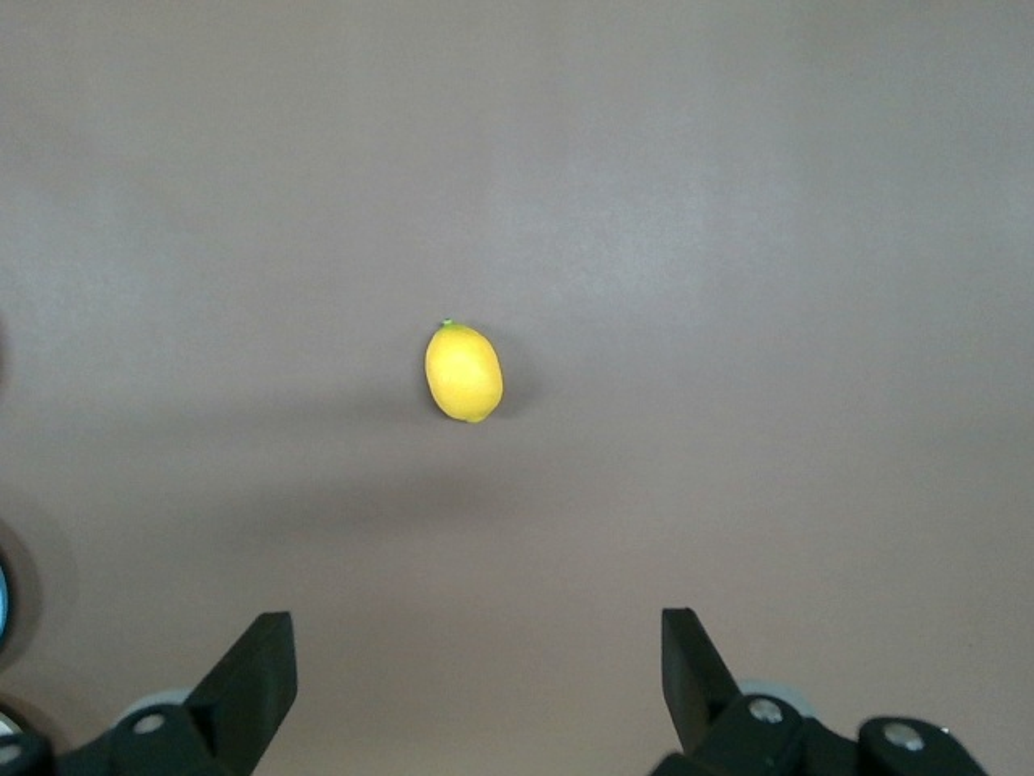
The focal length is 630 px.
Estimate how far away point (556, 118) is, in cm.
55.2
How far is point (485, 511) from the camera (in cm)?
60.0
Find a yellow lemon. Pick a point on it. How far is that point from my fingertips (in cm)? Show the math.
Where the fingertips would meet: at (479, 618), depth: about 16.4 cm
Yellow lemon: at (462, 372), depth: about 52.1 cm
Ahead = object depth - fingertip depth = 52.1 - 16.4 = 35.7 cm
Right of the fingertips: about -3.8 cm
Down from the fingertips: about -7.5 cm
Total distance = sqrt(ahead^2 + right^2 + down^2) = sqrt(35.7^2 + (-3.8)^2 + (-7.5)^2) = 36.7 cm
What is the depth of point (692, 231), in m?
0.56
